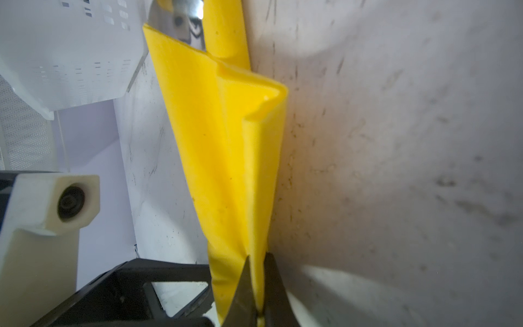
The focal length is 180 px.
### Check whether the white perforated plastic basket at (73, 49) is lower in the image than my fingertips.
no

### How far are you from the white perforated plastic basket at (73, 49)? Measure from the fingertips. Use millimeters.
231 millimeters

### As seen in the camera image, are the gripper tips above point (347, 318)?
yes

